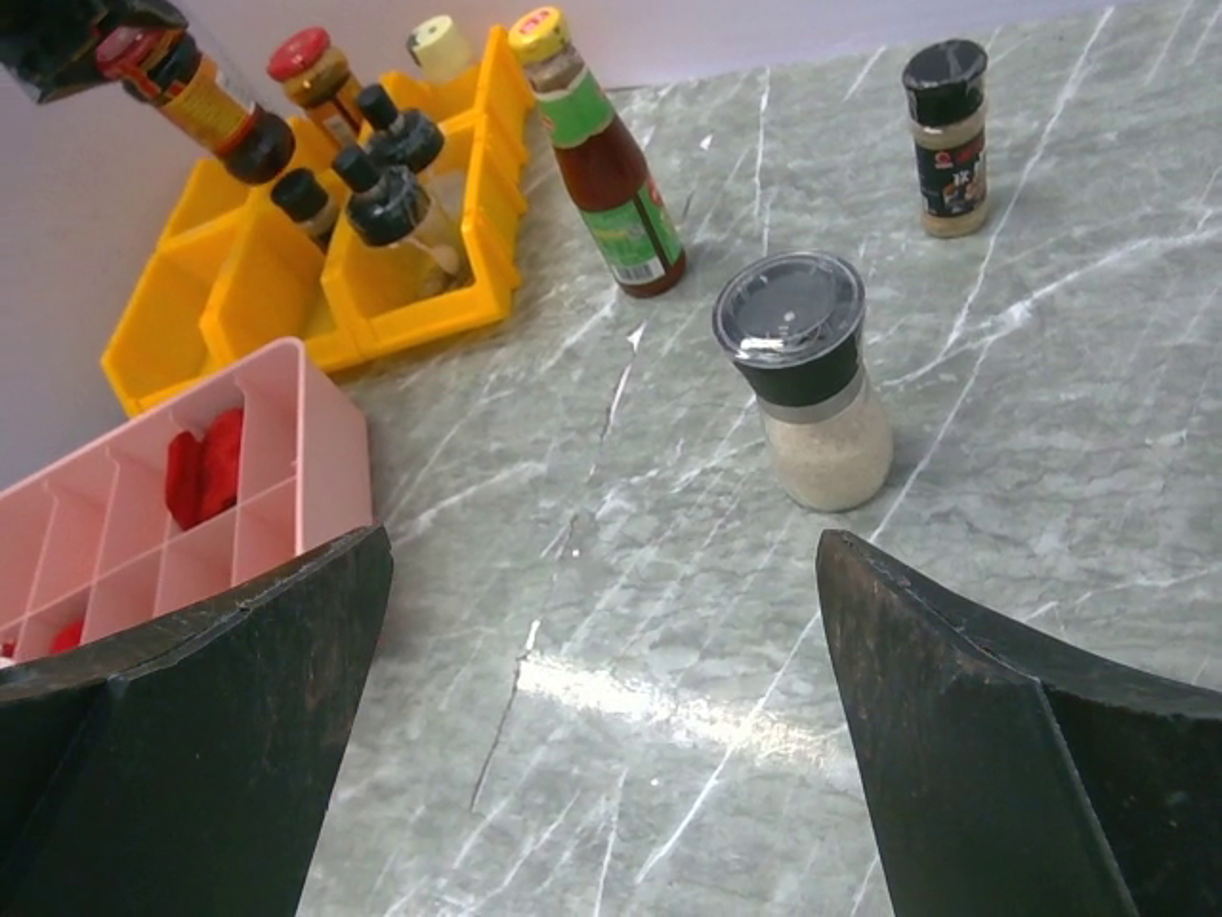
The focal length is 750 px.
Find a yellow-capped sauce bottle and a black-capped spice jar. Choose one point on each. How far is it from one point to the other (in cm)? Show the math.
Yellow-capped sauce bottle: at (604, 170), depth: about 44.7 cm
Black-capped spice jar: at (944, 77), depth: about 38.0 cm
Gap in the image plane: about 17.7 cm
Depth gap = 44.7 - 38.0 = 6.7 cm
Distance = sqrt(gap in the image plane^2 + depth gap^2) = sqrt(17.7^2 + 6.7^2) = 18.9 cm
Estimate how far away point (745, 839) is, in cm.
32.9
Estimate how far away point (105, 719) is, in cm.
7.1
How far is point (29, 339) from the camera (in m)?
0.67
